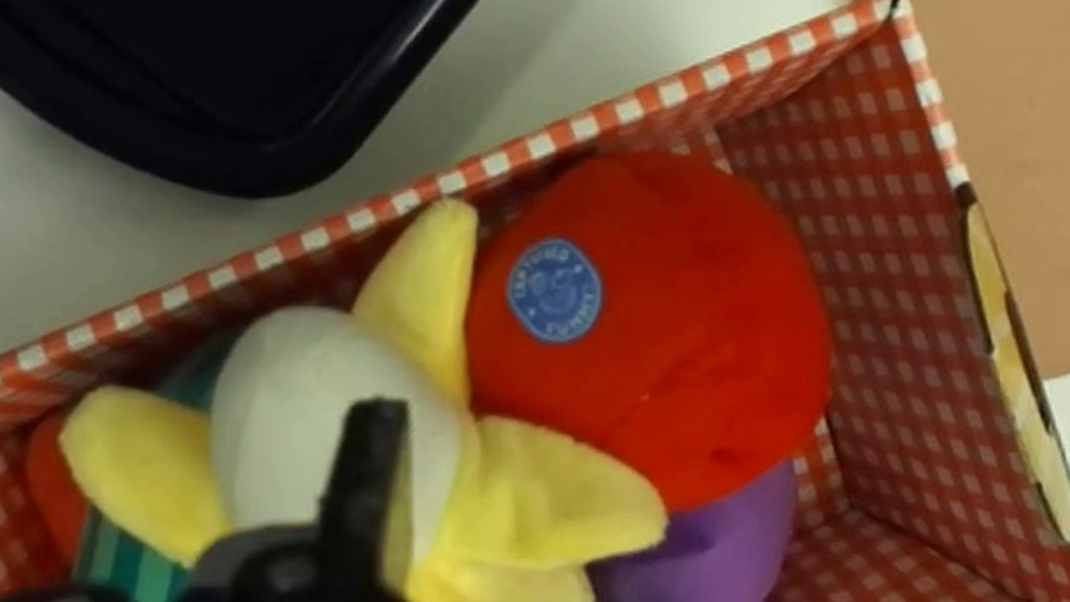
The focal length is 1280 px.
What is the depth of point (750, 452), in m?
0.267
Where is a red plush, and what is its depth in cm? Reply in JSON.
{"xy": [646, 324], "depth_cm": 25.7}
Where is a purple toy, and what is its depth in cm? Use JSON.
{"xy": [684, 590], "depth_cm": 32.8}
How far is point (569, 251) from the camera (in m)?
0.263
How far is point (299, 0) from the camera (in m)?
0.359
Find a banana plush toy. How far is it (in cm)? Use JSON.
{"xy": [530, 503], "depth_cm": 24.9}
